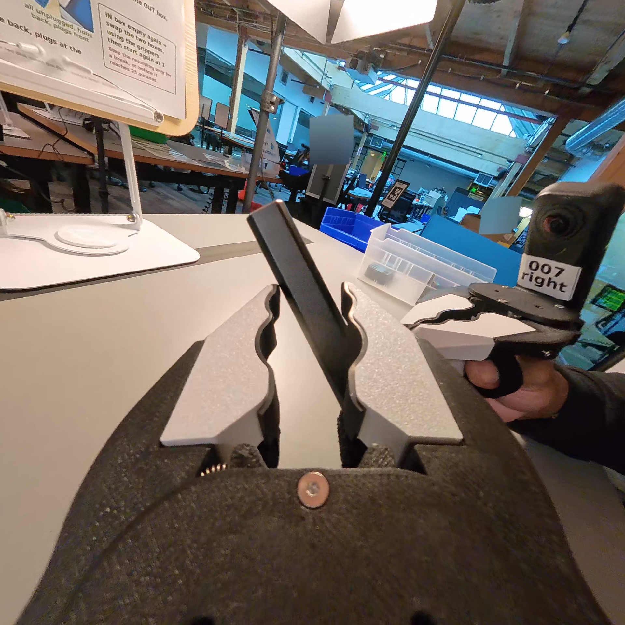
Verify: the point at [337, 29] has smaller depth from the camera than the hub near [297, 271].
Options: No | Yes
No
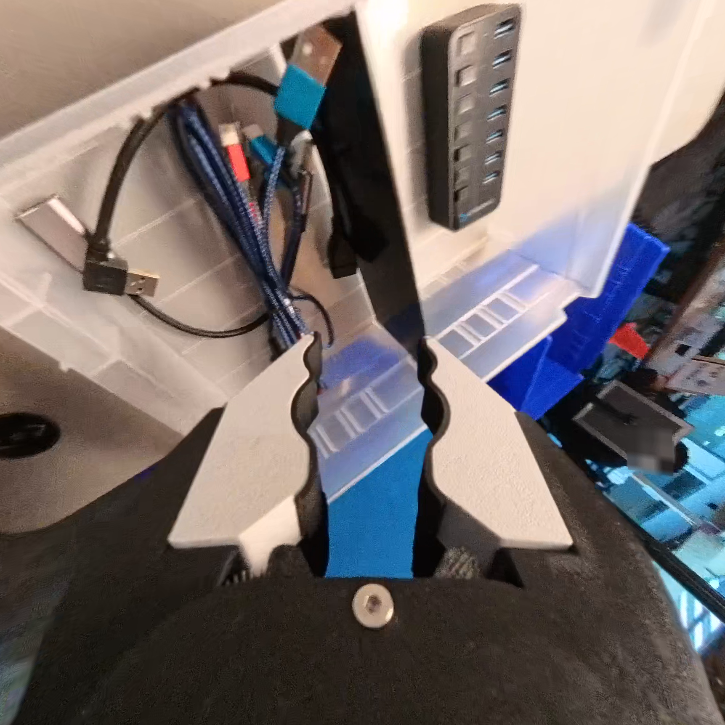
Verify: the translucent box near [472, 345] has smaller depth from the camera than the point at [474, 524].
Options: No | Yes
No
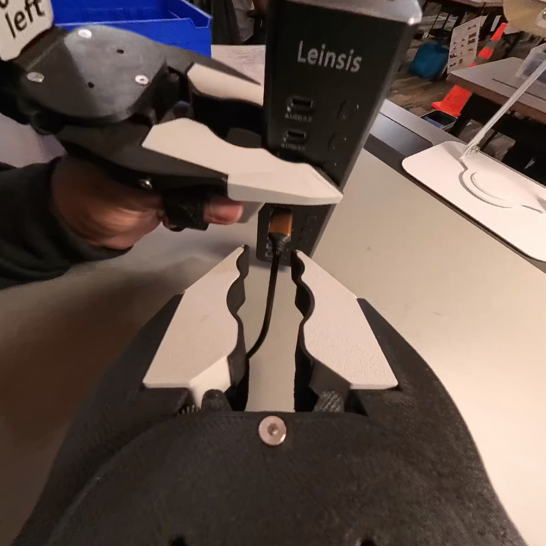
Verify: the point at [254, 370] has smaller depth from the camera than the hub near [333, 88].
Options: No | Yes
No
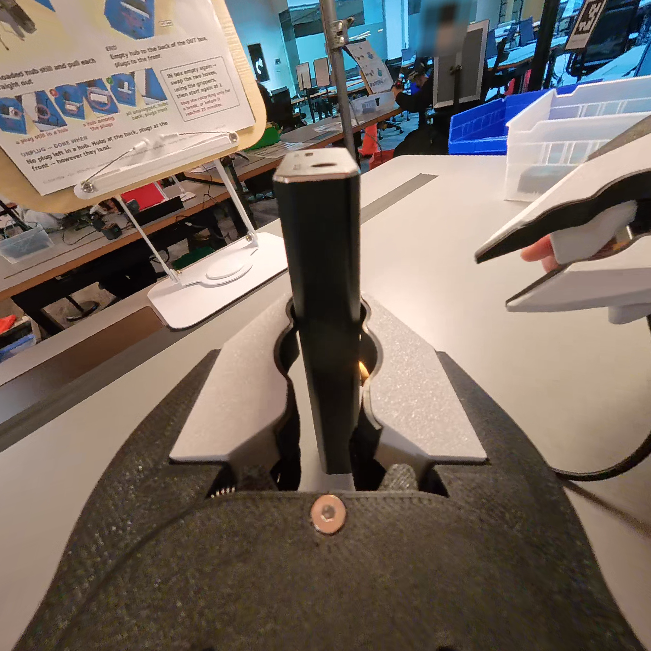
Verify: the white stand near [215, 290] has smaller depth from the camera than the grey table near [466, 349].
Options: Yes | No
No
